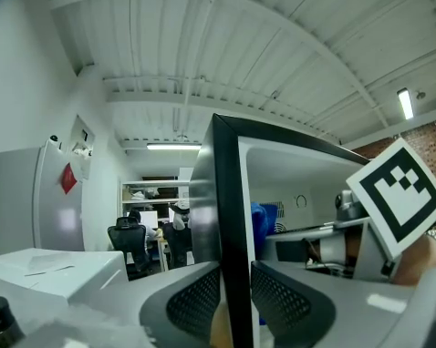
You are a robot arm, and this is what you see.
the camera and the fridge wall at (235, 273) less than 5 cm apart?
=> Nope
From where this photo was taken, how far away is the spot at (227, 297) (centimetres)? Number only.
=> 8.1
Is the spot at (309, 196) less than 70 cm away from where the picture was taken?
=> Yep
Quick one: the spot at (283, 272) nearer the lens than the spot at (288, 109)?
=> Yep
What's the depth of the spot at (182, 156) in this frame (centimetres)? Number only.
=> 374.2
camera to the spot at (206, 97) distance pls
Report lengths in centimetres. Number only.
=> 217.7
